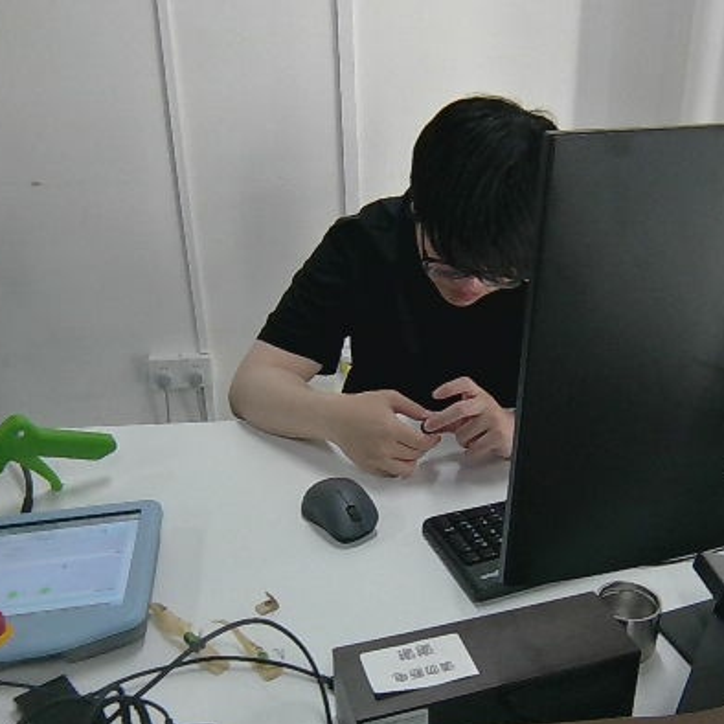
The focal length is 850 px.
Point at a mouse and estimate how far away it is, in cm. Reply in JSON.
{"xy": [339, 504], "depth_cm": 91.8}
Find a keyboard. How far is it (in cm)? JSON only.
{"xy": [465, 537], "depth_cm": 88.4}
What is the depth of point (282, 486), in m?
1.011
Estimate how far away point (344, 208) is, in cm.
225.4
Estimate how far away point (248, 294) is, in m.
2.325
